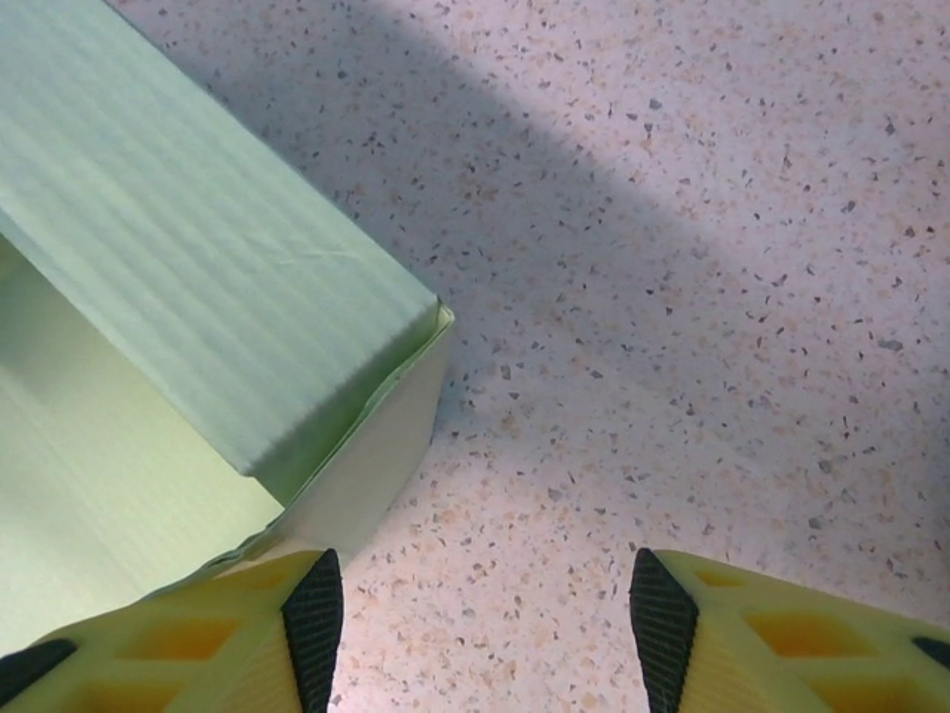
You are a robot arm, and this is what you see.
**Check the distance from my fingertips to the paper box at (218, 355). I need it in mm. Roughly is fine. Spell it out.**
fifty-three millimetres

